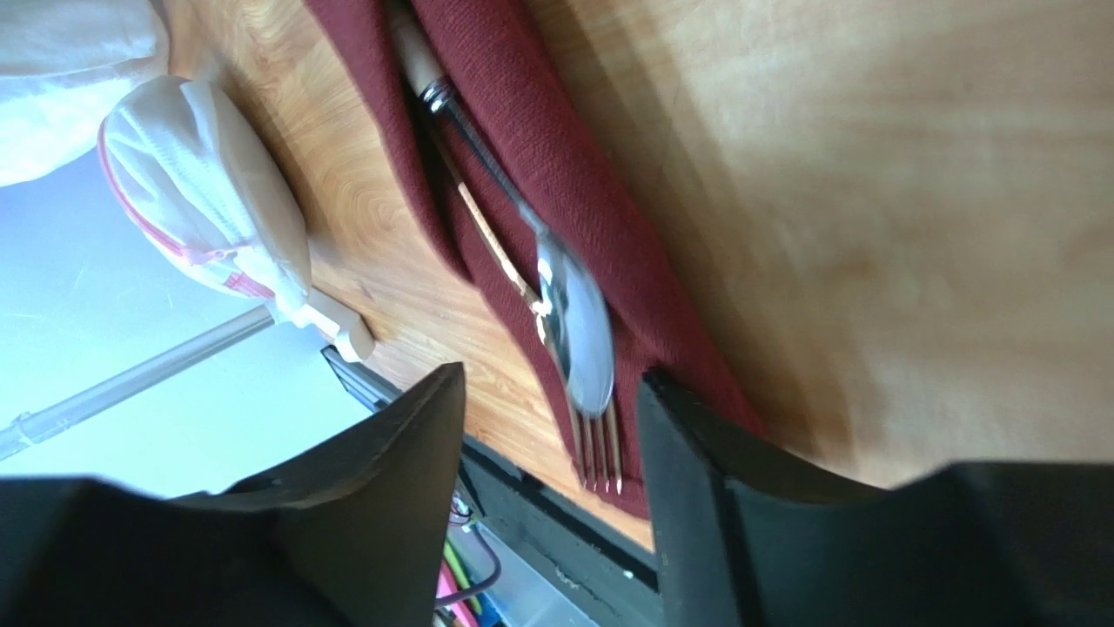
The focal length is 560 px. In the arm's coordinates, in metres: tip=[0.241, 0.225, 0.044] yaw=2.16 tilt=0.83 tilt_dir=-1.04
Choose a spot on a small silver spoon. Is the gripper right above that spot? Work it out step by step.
Small silver spoon: pixel (582, 333)
Going straight down, the gripper lands at: (572, 357)
Offset right in the image ≈ 0.001 m
Offset up in the image ≈ 0.010 m
Image right, in the arm's axes = (cos(yaw), sin(yaw)) = (cos(2.16), sin(2.16)) = (-0.556, 0.831)
Image up, in the arm's axes = (-sin(yaw), cos(yaw)) = (-0.831, -0.556)
Move = offset right · image right + offset up · image up = 0.001 · (-0.556, 0.831) + 0.010 · (-0.831, -0.556) = (-0.009, -0.005) m
Target = tip + move = (0.241, 0.225) + (-0.009, -0.005) = (0.232, 0.220) m
Length of the move = √((-0.009)² + (-0.005)²) = 0.010 m
Lined up (within 0.02 m)? 0.010 < 0.02, so yes
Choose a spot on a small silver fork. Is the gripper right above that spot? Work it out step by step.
Small silver fork: pixel (597, 444)
Going straight down, the gripper lands at: (572, 357)
Offset right in the image ≈ 0.011 m
Offset up in the image ≈ -0.034 m
Image right, in the arm's axes = (cos(yaw), sin(yaw)) = (cos(2.16), sin(2.16)) = (-0.556, 0.831)
Image up, in the arm's axes = (-sin(yaw), cos(yaw)) = (-0.831, -0.556)
Move = offset right · image right + offset up · image up = 0.011 · (-0.556, 0.831) + (-0.034) · (-0.831, -0.556) = (0.022, 0.028) m
Target = tip + move = (0.241, 0.225) + (0.022, 0.028) = (0.263, 0.253) m
Length of the move = √(0.022² + 0.028²) = 0.036 m
Lined up (within 0.02 m)? 0.036 ≥ 0.02, so no
